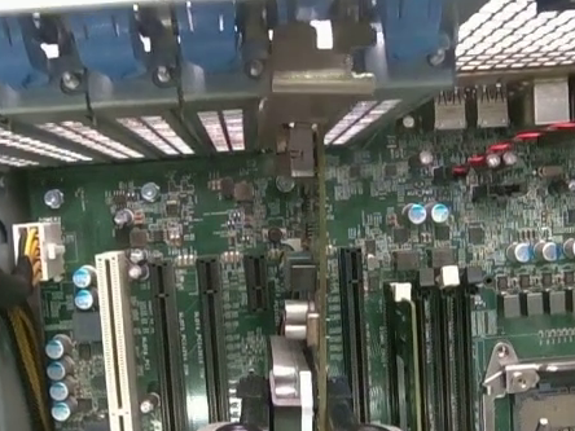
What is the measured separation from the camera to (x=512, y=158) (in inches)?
8.59

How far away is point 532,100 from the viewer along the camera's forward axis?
0.20 metres

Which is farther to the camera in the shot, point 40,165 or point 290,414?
point 40,165

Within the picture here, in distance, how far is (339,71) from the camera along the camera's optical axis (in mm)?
115

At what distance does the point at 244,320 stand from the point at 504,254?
0.393 ft

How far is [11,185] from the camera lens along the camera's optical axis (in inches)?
8.34

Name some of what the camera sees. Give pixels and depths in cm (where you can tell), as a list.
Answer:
- CPU socket (563, 405): 23.1 cm
- gpu (297, 347)
- blue latches (209, 35): 10.1 cm

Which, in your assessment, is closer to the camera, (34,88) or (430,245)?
(34,88)

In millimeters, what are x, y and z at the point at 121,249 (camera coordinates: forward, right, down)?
(218, -72, 15)

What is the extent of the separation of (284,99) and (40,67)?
0.05m

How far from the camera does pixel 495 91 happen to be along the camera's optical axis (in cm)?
21.4

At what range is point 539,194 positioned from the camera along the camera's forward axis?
0.760 ft

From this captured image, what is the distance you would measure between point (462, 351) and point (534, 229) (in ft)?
0.21

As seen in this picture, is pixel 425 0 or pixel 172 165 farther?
pixel 172 165

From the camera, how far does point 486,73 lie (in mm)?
193

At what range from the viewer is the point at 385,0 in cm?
10.2

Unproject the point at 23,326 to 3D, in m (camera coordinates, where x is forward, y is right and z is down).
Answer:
(0.199, -0.107, 0.045)
